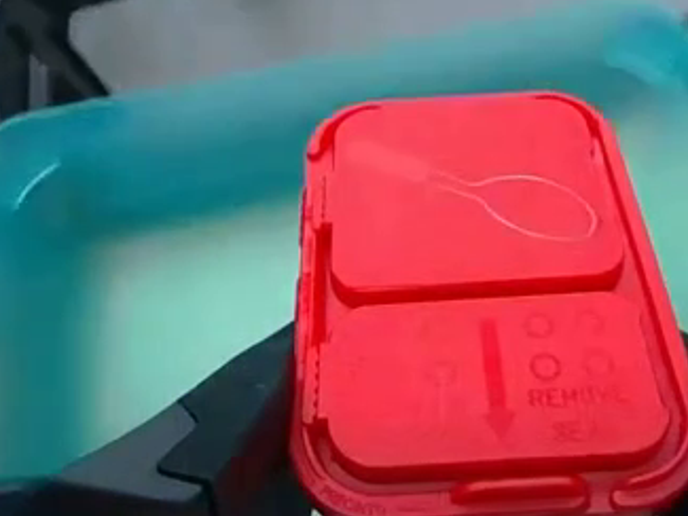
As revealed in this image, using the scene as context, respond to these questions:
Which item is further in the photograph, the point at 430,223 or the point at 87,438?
the point at 87,438

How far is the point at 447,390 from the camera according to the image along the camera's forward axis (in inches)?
3.03

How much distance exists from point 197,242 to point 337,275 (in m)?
0.160

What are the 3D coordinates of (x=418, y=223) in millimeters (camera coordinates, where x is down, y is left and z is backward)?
(-5, -10, -89)

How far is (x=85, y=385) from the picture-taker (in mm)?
223

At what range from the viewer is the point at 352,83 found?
179 millimetres

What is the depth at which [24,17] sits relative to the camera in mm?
252

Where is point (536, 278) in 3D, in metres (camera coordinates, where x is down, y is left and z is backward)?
(0.002, -0.024, -0.083)

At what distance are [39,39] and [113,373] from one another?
126mm

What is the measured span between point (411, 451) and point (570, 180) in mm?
43

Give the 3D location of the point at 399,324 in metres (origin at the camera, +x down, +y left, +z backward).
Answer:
(0.008, -0.007, -0.082)

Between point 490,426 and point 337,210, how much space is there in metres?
0.035

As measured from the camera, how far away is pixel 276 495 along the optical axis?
8.1cm

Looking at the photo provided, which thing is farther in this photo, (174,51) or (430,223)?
(174,51)

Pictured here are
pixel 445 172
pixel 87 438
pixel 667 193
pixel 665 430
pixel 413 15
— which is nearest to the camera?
pixel 665 430

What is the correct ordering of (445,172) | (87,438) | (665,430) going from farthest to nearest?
(87,438), (445,172), (665,430)

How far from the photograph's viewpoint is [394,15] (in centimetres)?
140.9

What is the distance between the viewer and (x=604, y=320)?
79 millimetres

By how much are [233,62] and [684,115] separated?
1.375m

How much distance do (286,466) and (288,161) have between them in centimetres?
13.9

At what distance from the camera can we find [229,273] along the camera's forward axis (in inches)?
9.09

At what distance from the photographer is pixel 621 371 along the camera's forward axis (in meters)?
0.075

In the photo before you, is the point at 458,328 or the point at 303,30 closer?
the point at 458,328
